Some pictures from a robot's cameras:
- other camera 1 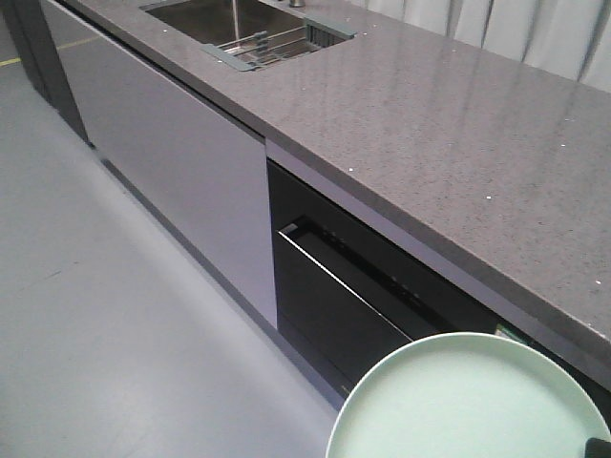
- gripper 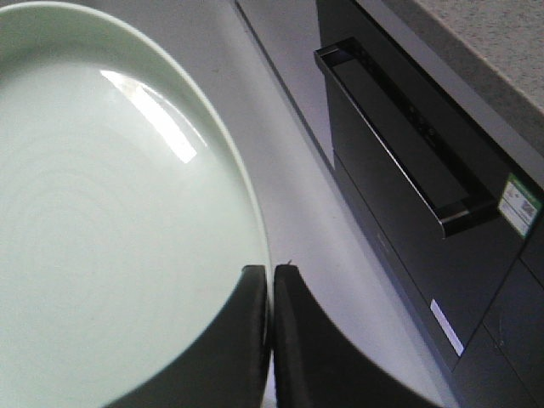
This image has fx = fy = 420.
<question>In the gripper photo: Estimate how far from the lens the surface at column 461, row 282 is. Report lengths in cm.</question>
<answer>62.9</answer>
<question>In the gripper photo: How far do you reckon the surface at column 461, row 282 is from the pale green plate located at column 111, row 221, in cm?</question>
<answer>59.2</answer>
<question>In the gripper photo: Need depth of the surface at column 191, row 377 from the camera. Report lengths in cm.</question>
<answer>6.5</answer>
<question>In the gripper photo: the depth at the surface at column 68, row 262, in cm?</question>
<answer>16.7</answer>
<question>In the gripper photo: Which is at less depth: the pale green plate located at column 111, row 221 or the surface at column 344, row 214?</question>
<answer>pale green plate located at column 111, row 221</answer>
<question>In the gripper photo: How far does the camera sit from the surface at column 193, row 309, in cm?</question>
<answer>15.4</answer>
